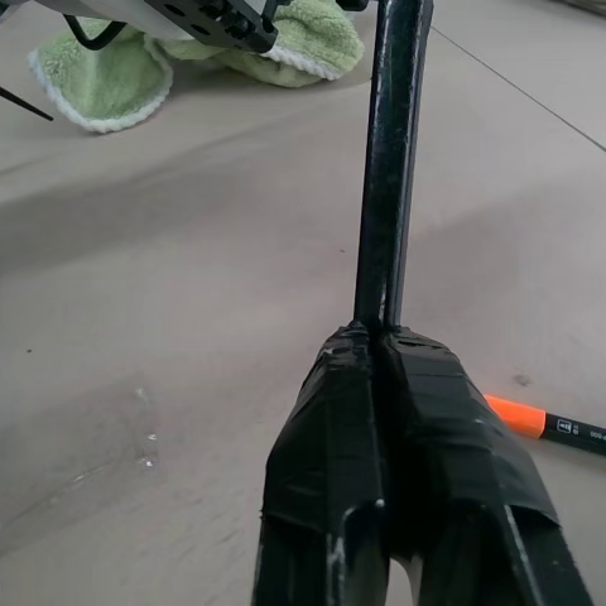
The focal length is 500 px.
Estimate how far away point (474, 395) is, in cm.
6.8
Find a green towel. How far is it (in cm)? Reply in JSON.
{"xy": [107, 89], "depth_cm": 37.3}
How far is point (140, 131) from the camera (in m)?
0.362
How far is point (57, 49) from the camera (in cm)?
35.3
